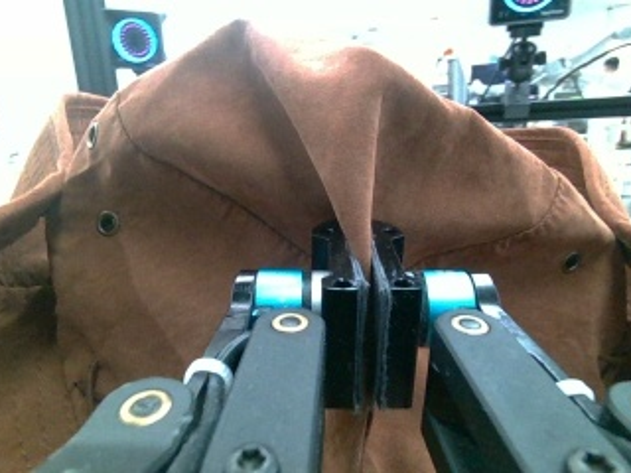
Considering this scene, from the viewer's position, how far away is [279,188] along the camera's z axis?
136mm

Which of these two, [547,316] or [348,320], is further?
[547,316]

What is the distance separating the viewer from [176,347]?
150 mm

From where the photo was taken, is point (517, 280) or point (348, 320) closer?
point (348, 320)

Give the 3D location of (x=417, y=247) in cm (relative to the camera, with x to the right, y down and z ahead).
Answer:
(3.7, 0.4, 15.8)

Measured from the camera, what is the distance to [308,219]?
0.14 m

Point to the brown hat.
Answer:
(217, 198)

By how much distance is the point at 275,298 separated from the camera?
86 mm

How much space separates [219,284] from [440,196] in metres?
0.08

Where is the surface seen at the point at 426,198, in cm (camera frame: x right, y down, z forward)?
(3.8, -1.3, 14.8)

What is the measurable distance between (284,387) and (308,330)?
1.5cm

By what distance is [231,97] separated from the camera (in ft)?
0.42

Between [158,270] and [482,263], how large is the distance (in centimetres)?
12.1

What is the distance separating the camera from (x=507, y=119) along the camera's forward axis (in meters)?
0.91

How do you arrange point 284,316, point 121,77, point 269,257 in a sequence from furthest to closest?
point 121,77 → point 269,257 → point 284,316

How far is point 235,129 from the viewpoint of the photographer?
0.13m

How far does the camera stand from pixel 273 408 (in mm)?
55

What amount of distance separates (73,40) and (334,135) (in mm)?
1271
